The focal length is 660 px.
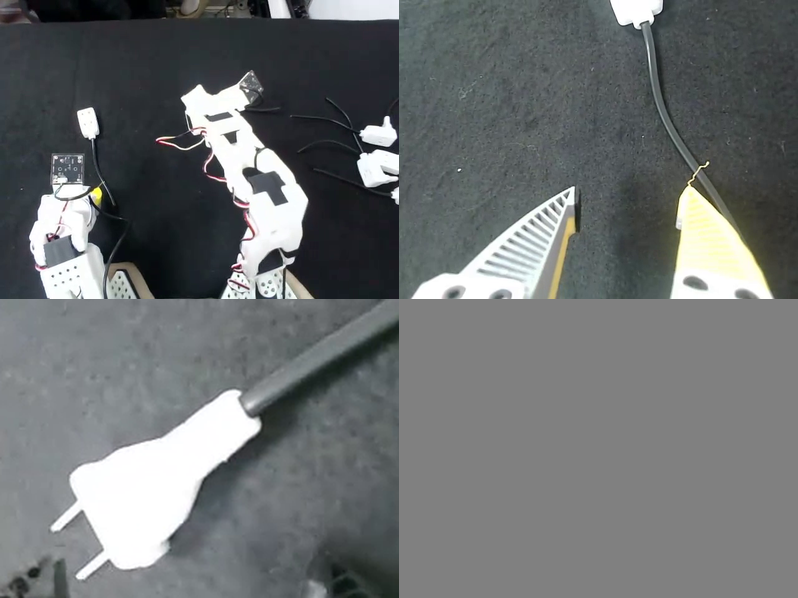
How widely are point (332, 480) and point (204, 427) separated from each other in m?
0.025

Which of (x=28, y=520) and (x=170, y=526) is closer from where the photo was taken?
(x=170, y=526)

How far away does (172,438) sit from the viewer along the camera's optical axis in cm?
12.9

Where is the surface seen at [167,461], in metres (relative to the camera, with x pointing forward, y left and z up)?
(0.128, 0.006, -0.002)

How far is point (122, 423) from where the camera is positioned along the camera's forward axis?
0.151 meters

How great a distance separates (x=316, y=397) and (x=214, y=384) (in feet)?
0.073

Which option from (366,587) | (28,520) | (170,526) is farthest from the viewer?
(28,520)

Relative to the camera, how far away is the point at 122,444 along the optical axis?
15.2 centimetres

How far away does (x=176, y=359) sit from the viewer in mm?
140

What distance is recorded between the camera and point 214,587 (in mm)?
139

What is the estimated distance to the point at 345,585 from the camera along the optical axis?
0.382 feet

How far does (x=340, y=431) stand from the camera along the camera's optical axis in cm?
12.0

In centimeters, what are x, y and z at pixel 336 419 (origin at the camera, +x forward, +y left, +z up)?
(12.0, -2.4, 0.5)

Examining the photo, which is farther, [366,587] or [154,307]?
[154,307]

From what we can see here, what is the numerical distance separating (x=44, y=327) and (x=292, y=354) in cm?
6.9

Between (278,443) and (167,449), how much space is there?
0.021 meters

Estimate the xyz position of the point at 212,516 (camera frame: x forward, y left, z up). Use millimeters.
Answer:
(138, -3, -14)

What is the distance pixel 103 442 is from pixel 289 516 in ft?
0.165

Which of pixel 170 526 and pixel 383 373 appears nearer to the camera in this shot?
pixel 383 373

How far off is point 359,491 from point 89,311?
0.247ft

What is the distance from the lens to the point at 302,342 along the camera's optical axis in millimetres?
123

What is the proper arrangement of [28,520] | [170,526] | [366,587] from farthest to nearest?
1. [28,520]
2. [170,526]
3. [366,587]

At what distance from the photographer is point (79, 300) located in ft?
0.511
